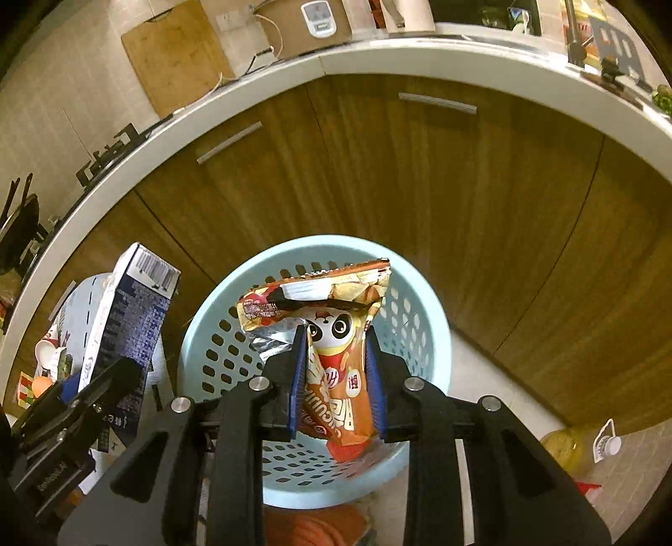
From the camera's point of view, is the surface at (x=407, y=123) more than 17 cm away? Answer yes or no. Yes
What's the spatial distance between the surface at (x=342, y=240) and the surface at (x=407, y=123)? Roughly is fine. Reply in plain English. My estimate is 28 cm.
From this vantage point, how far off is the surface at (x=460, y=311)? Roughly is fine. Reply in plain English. 65 cm or so.
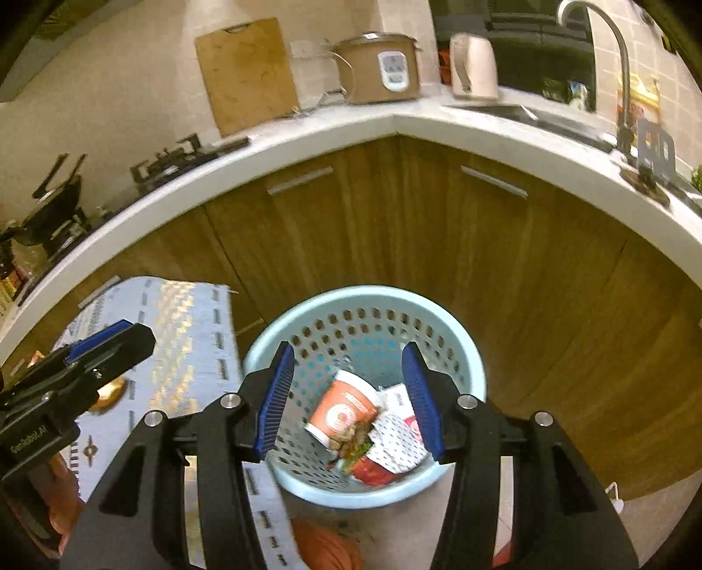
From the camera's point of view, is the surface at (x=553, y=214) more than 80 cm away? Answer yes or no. No
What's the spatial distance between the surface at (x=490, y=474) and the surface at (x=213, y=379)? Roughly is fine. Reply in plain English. My estimate is 25 cm.
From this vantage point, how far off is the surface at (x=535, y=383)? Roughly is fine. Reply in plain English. 49 cm or so.
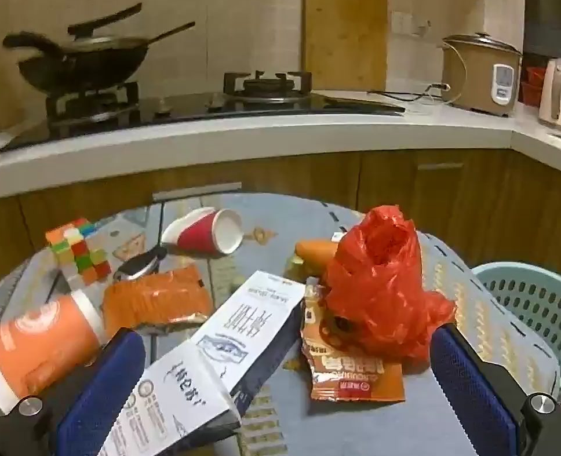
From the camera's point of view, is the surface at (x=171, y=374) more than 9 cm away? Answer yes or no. Yes
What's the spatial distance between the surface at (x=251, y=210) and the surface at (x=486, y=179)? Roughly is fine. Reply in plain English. My estimate is 63 cm.
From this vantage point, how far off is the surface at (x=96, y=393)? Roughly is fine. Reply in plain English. 8 cm or so.
